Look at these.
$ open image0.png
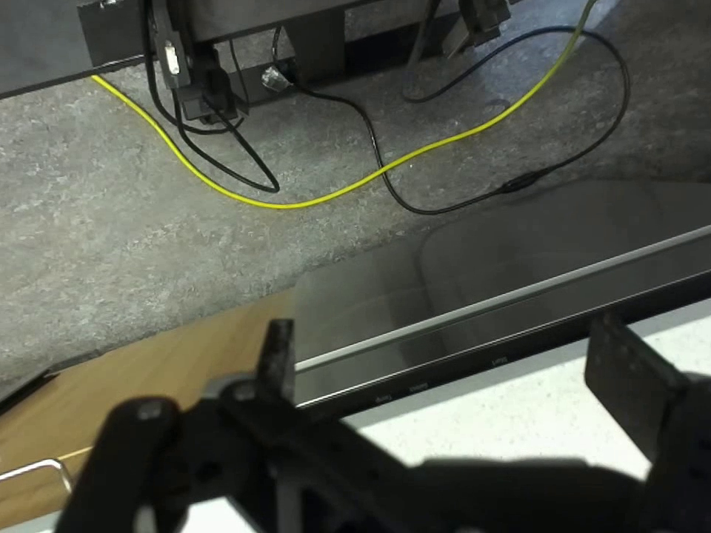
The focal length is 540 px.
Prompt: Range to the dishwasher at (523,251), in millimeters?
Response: 694

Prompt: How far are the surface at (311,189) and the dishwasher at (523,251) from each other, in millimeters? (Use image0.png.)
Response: 642

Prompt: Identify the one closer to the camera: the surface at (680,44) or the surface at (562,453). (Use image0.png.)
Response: surface at (562,453)

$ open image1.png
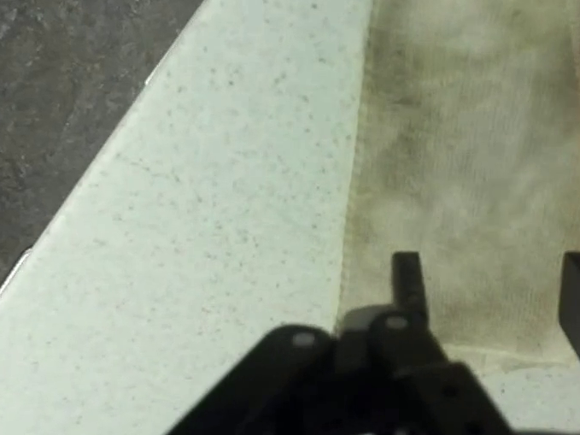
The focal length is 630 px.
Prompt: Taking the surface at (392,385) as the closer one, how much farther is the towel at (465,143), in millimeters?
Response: 125

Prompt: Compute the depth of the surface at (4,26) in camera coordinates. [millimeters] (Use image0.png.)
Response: 410

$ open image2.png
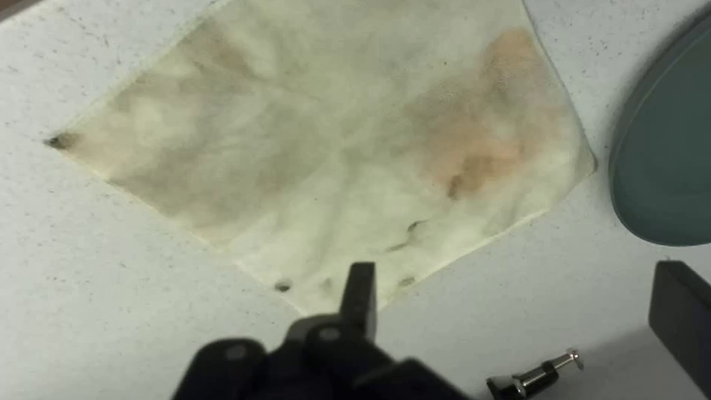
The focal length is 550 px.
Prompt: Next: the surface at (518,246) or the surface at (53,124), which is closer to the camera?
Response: surface at (53,124)

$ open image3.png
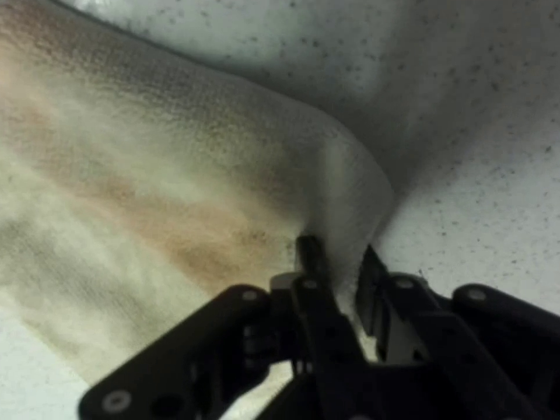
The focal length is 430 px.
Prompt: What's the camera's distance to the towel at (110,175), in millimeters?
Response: 158

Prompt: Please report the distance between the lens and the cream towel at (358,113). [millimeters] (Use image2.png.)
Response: 382

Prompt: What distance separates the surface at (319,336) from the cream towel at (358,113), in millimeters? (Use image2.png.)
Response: 281

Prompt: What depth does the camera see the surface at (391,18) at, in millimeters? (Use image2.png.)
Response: 342

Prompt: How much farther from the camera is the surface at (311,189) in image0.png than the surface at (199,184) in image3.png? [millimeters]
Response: 1074

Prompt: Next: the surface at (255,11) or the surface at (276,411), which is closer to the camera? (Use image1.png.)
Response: surface at (276,411)

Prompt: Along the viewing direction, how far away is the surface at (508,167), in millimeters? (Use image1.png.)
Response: 233

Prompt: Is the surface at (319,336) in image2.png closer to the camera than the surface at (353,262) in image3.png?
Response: Yep.

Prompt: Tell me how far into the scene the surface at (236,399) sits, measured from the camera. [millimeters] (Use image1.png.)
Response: 104

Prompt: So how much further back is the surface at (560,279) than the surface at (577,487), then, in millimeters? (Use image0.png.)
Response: 446

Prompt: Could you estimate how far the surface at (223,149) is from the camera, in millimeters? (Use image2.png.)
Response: 385

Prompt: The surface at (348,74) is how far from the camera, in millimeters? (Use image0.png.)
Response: 1161

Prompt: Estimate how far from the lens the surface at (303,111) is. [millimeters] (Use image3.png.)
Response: 145

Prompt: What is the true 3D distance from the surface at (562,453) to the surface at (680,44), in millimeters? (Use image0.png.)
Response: 1136

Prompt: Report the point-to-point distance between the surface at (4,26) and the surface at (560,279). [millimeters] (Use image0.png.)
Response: 526

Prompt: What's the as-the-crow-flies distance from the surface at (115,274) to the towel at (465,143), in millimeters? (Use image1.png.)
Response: 175

